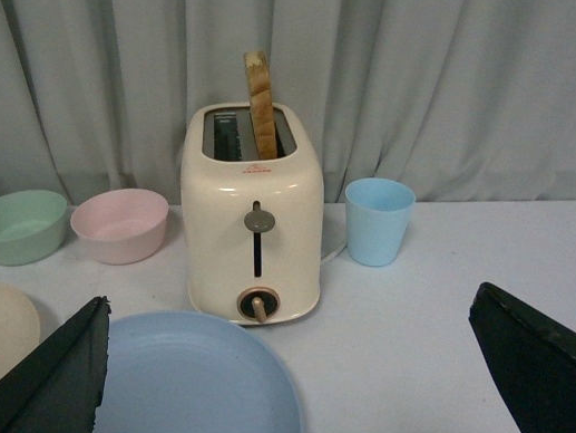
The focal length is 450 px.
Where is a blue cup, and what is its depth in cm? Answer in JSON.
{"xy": [381, 236], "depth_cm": 48.1}
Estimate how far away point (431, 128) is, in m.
0.546
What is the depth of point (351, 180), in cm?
59.0
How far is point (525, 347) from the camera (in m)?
0.081
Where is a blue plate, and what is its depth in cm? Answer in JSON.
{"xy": [197, 392], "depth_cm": 37.0}
